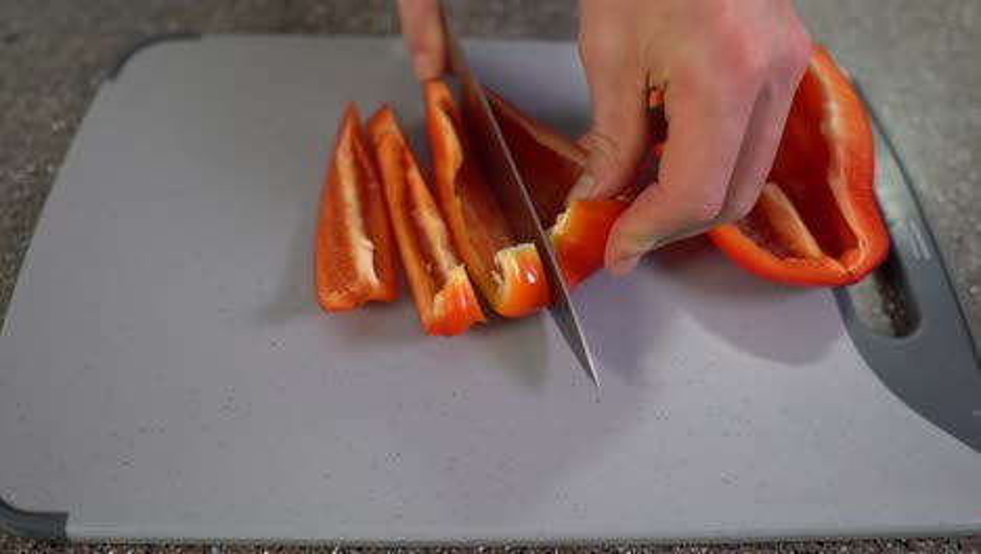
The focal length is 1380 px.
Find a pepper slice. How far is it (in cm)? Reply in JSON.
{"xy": [816, 192], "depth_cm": 58.9}
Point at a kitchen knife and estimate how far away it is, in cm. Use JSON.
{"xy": [516, 198], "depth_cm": 57.3}
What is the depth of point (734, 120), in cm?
48.7
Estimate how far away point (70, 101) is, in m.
0.653
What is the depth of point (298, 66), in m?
0.652
